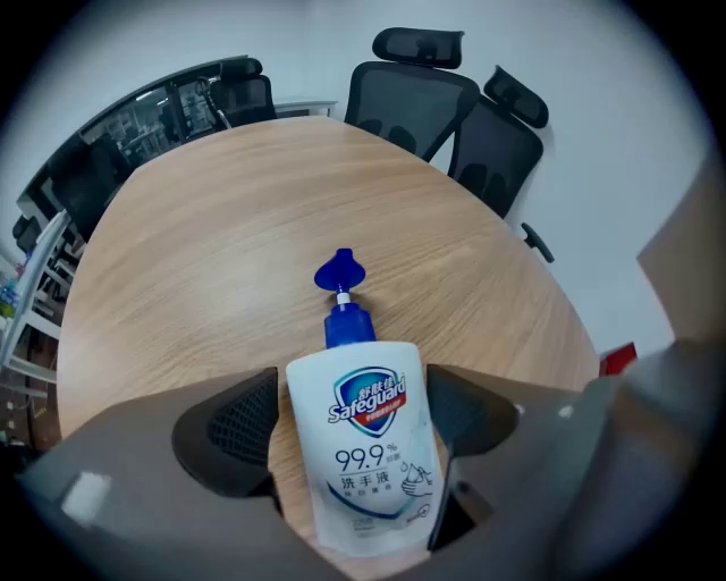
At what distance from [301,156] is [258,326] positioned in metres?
0.23

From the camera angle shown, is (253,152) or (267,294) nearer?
(267,294)

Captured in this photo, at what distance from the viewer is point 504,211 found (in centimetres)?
65.9

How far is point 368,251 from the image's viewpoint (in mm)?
127

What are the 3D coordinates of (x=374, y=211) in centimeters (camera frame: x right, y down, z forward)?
(1.2, -7.3, 15.4)

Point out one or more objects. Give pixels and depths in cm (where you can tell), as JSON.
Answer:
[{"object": "white soap bottle", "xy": [361, 397]}, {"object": "wooden table", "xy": [216, 226], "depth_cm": 10.9}, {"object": "blue pump", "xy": [337, 272]}]

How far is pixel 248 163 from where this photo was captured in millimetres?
164

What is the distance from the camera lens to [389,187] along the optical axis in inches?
7.28

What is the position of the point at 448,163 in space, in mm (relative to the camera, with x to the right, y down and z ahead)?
(349, -506, 562)

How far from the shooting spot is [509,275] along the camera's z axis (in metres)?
0.16

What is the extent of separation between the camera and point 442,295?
0.12 meters

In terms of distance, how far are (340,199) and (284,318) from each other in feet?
0.40

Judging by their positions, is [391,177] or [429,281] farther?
[391,177]

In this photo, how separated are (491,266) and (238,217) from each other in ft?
0.80

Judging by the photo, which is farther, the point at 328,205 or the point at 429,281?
the point at 328,205

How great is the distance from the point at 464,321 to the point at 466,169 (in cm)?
75.7

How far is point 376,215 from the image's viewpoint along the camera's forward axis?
15.0 centimetres

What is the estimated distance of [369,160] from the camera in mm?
220
